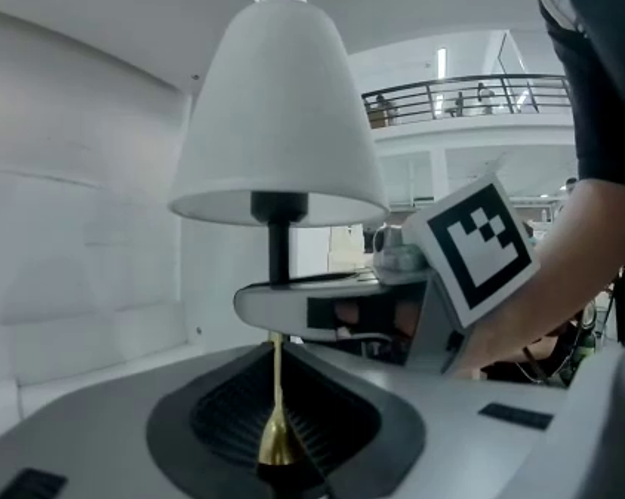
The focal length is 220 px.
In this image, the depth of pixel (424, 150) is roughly 297.9 centimetres.
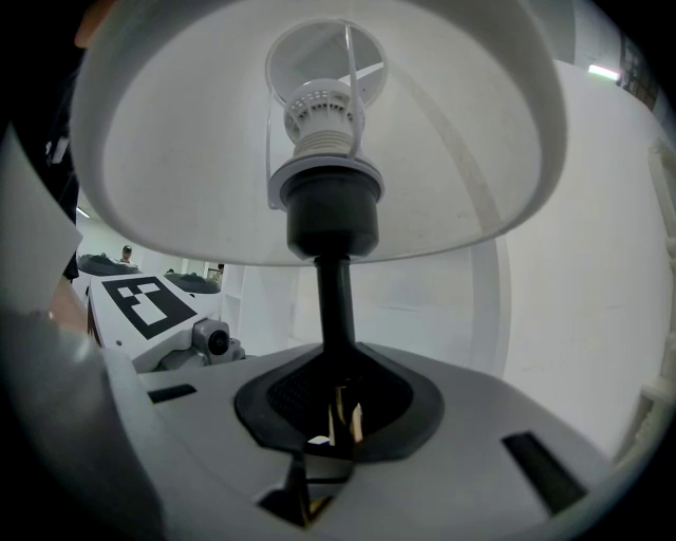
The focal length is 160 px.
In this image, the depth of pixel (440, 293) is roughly 39.0 centimetres.
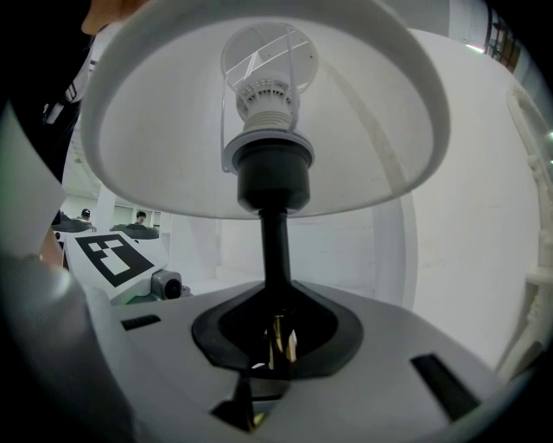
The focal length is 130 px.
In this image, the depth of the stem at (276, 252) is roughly 9.3 centimetres.
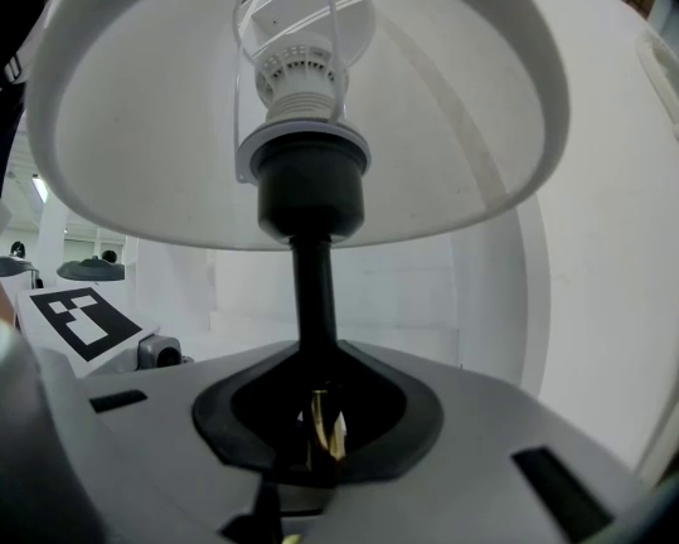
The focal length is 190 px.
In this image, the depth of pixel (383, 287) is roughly 36.9 centimetres.
